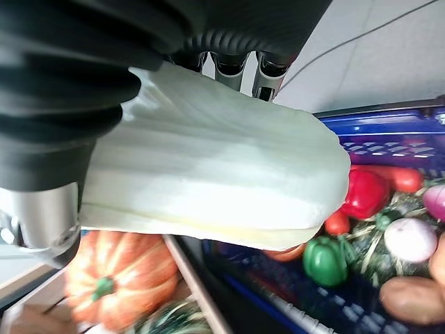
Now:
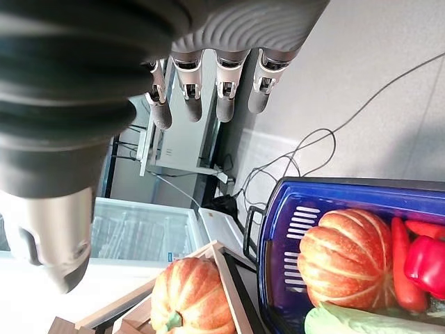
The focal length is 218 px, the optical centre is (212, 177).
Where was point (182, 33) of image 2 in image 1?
on the gripper
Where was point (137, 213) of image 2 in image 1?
hidden
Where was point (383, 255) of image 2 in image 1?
hidden
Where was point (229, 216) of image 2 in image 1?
hidden
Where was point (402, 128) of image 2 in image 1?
[320, 99]
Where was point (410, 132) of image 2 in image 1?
[326, 103]
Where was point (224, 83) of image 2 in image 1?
moved
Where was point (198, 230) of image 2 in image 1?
hidden
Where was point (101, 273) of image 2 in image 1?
out of view
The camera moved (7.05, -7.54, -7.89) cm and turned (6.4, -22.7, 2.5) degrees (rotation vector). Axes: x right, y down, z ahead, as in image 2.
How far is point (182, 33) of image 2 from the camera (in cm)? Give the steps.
Match in image 1: it moves with the camera, so can't triangulate
Depth by eye ≈ 7.0 cm
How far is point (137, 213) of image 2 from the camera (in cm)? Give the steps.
Match in image 1: hidden, so can't triangulate
Depth by eye ≈ 134.5 cm
